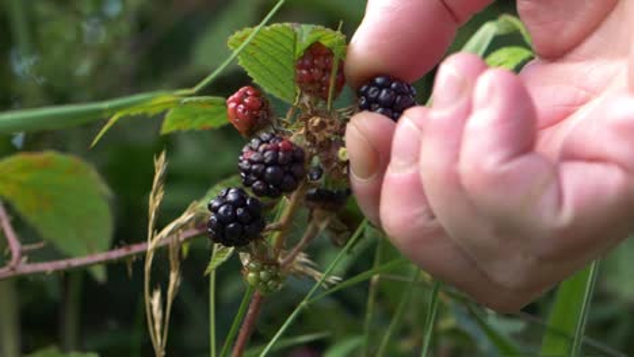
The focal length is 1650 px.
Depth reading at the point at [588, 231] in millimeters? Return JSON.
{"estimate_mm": 383}
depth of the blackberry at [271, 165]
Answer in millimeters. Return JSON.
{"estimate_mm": 427}
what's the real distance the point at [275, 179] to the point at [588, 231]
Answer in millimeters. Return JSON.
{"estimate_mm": 88}
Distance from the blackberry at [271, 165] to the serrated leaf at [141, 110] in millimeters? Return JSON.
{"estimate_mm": 53}
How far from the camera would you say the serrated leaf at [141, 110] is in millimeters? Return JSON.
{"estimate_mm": 461}
